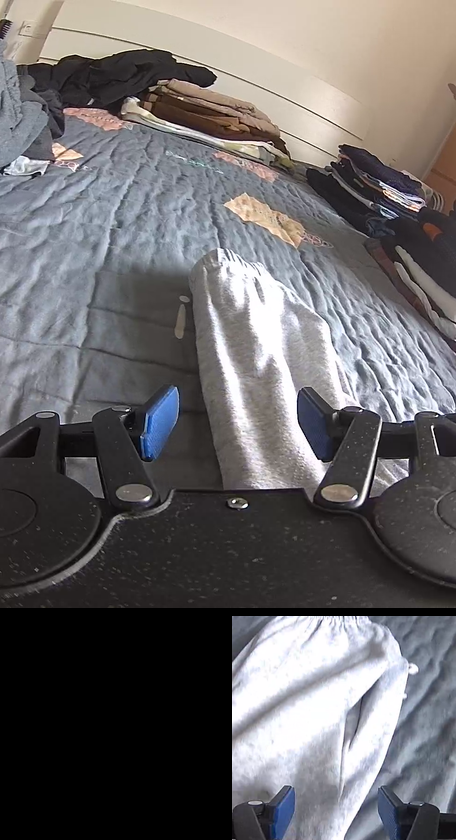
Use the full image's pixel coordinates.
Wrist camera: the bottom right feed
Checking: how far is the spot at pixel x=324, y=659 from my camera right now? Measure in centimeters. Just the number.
27.3
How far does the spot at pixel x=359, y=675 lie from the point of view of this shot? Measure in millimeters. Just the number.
245
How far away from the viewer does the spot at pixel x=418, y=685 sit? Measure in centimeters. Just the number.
28.4
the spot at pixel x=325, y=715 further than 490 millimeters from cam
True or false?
False.
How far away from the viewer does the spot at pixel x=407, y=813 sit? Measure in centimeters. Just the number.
9.8
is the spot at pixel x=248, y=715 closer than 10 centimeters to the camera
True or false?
False.
